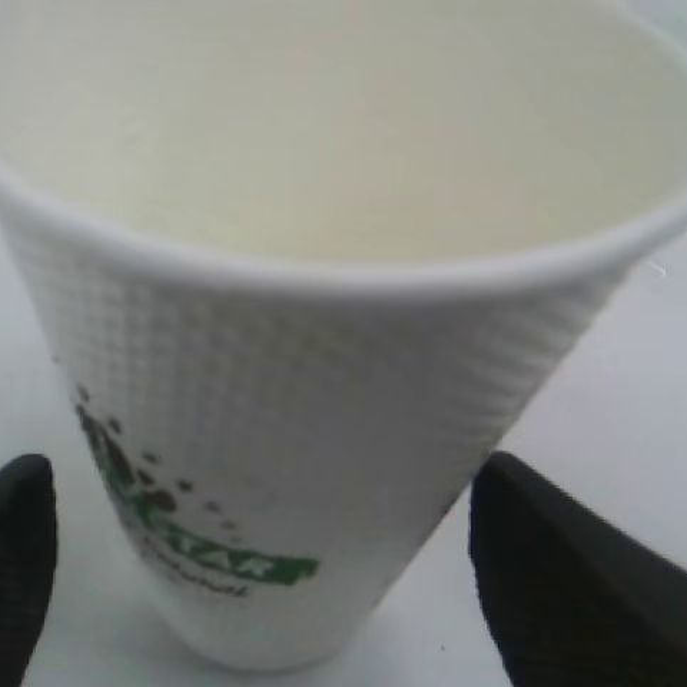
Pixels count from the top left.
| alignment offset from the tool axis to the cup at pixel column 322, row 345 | 0.5 centimetres to the right, 4.6 centimetres up. |
